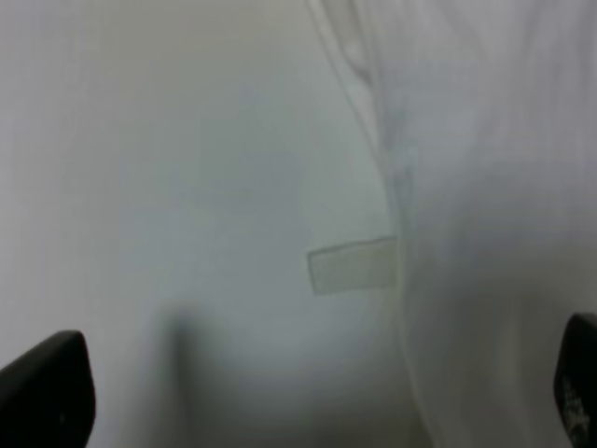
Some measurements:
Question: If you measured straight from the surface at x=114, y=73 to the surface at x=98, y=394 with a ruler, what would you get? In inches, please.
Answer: ~3.5 in

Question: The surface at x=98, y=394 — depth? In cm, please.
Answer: ~16.1 cm

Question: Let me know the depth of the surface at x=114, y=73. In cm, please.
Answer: ~15.7 cm

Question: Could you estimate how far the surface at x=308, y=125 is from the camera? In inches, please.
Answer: ~6.7 in

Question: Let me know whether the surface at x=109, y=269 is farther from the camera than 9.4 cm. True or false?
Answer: true

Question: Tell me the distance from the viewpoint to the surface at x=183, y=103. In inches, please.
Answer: ~6.3 in

